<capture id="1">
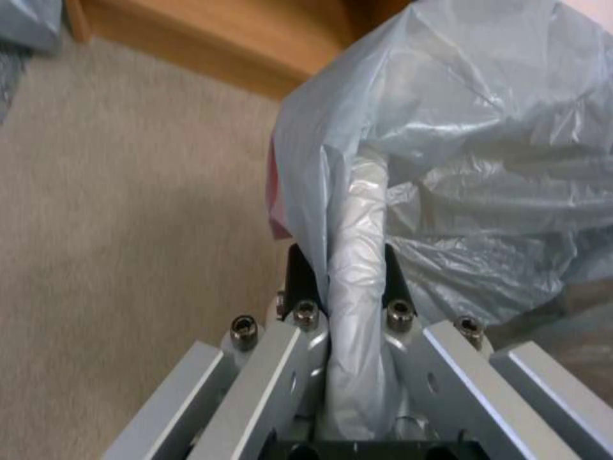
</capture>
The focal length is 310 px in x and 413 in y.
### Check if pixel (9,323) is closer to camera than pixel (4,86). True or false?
True

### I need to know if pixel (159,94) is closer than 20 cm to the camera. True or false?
False

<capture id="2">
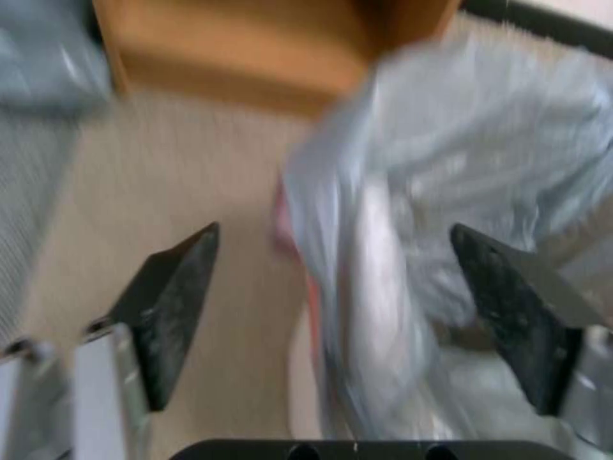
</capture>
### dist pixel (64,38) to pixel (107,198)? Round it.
Looks like 13 cm.

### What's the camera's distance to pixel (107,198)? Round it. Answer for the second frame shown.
The camera is 35 cm from pixel (107,198).

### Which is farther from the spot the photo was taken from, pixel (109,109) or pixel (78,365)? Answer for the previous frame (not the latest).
It's pixel (109,109).

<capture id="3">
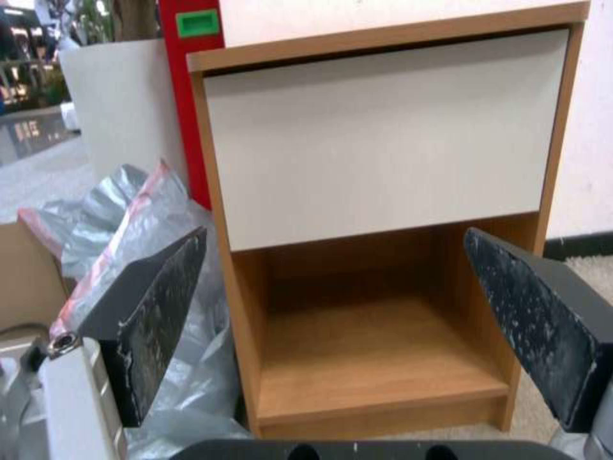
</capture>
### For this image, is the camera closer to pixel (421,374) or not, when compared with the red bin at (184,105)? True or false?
True

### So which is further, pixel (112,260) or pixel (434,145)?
Pixel (112,260) lies farther out.

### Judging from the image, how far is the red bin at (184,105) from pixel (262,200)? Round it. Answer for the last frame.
Roughly 55 cm in a straight line.

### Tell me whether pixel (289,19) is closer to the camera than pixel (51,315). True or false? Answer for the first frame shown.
False

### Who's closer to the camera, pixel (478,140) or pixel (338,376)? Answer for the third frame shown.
Pixel (478,140) is in front.

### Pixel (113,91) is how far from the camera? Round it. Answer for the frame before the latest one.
Its depth is about 39 cm.

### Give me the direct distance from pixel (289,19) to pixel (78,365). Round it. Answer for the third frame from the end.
My estimate is 39 cm.

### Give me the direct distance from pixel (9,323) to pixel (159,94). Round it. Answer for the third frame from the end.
approx 24 cm

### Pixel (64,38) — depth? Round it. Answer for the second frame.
Its depth is about 33 cm.

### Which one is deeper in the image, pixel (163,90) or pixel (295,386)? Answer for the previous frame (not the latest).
My answer is pixel (163,90).

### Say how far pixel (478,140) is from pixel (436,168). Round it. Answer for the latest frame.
They're about 5 cm apart.

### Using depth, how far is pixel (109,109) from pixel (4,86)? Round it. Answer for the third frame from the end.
They're about 10 cm apart.

